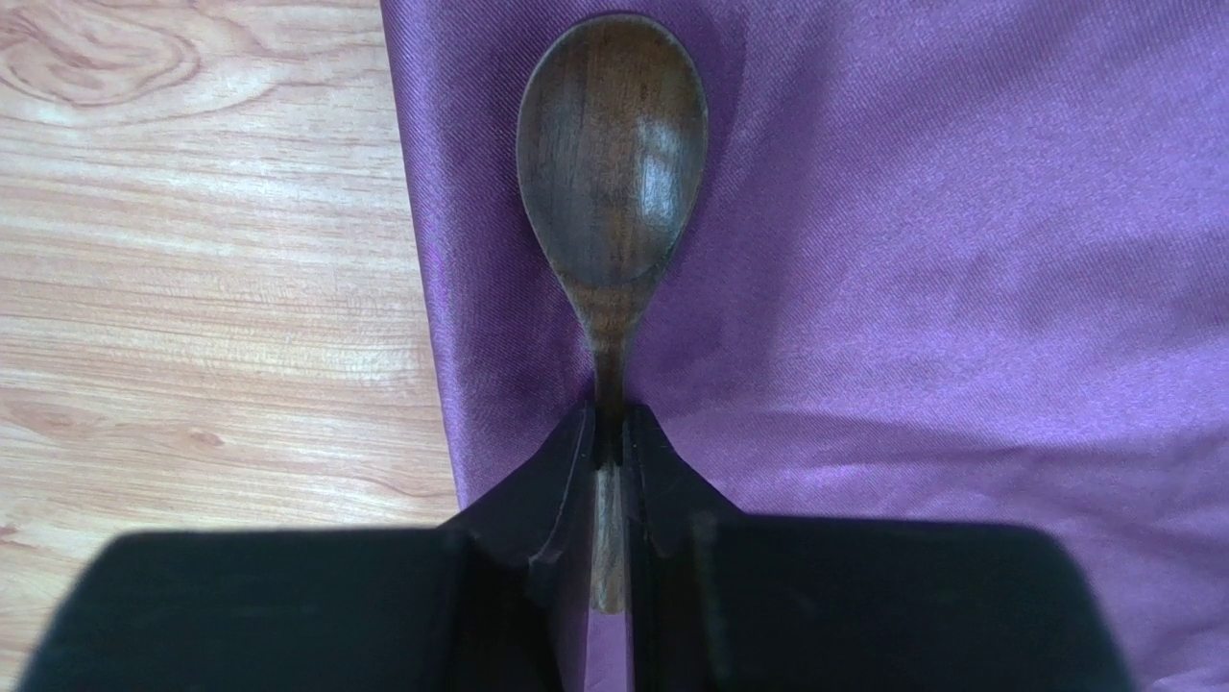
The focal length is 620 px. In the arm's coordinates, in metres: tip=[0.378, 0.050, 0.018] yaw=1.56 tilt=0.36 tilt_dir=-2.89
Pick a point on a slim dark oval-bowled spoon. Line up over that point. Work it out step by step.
Slim dark oval-bowled spoon: at (612, 123)
Going straight down, the gripper lands at: (604, 411)
Error right in the picture ≈ 0.004 m
Error up in the picture ≈ 0.070 m
Picture right, in the arm's axes = (cos(yaw), sin(yaw)) = (cos(1.56), sin(1.56)) = (0.011, 1.000)
Picture up, in the arm's axes = (-sin(yaw), cos(yaw)) = (-1.000, 0.011)
Move = error right · picture right + error up · picture up = 0.004 · (0.011, 1.000) + 0.070 · (-1.000, 0.011) = (-0.070, 0.005) m
Target = tip + move = (0.378, 0.050) + (-0.070, 0.005) = (0.308, 0.055) m
Length of the move = √((-0.070)² + 0.005²) = 0.070 m
Lined up already (within 0.02 m)? 0.070 ≥ 0.02, so no
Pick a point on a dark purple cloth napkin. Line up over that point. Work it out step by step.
Dark purple cloth napkin: at (932, 342)
Going straight down, the gripper lands at: (604, 411)
Error right in the picture ≈ 0.070 m
Error up in the picture ≈ 0.025 m
Picture right, in the arm's axes = (cos(yaw), sin(yaw)) = (cos(1.56), sin(1.56)) = (0.011, 1.000)
Picture up, in the arm's axes = (-sin(yaw), cos(yaw)) = (-1.000, 0.011)
Move = error right · picture right + error up · picture up = 0.070 · (0.011, 1.000) + 0.025 · (-1.000, 0.011) = (-0.024, 0.070) m
Target = tip + move = (0.378, 0.050) + (-0.024, 0.070) = (0.354, 0.120) m
Length of the move = √((-0.024)² + 0.070²) = 0.074 m
Lined up already (within 0.02 m)? 0.074 ≥ 0.02, so no
